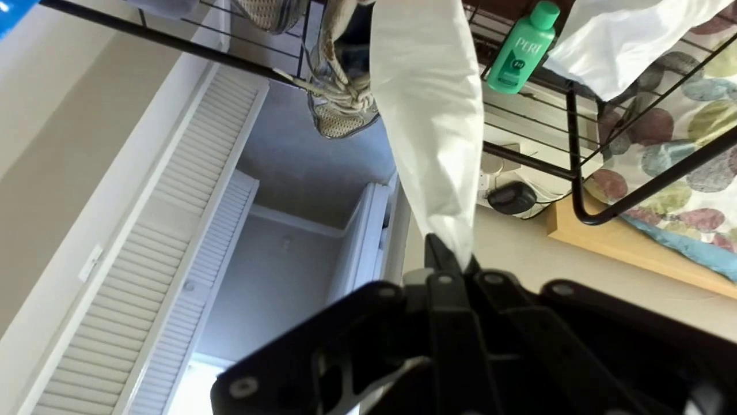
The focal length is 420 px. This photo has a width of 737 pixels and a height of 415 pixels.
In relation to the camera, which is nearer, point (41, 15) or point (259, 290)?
point (41, 15)

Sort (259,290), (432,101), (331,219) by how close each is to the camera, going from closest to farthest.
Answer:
(432,101) < (259,290) < (331,219)

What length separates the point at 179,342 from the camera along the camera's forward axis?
6.912ft

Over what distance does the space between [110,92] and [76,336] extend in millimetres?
777

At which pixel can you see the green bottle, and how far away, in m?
[521,53], 0.422 m

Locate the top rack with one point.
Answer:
(527, 159)

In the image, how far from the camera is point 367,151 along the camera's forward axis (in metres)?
2.453

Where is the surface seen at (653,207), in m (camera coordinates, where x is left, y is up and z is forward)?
(-0.878, 0.009, 1.314)

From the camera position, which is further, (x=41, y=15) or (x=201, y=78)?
(x=201, y=78)

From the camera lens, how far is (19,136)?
3.468ft

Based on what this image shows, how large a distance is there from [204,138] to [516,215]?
1.239 m

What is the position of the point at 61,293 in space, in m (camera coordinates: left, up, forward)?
(0.813, -0.219, 1.110)

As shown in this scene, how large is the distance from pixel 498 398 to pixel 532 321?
30 millimetres

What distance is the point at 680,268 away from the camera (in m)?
1.414

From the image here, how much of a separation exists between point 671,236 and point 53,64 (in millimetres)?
1864

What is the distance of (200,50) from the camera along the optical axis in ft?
1.692

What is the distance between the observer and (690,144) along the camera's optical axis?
116.8cm

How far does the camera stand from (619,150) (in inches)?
51.60

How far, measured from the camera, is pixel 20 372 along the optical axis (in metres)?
1.035
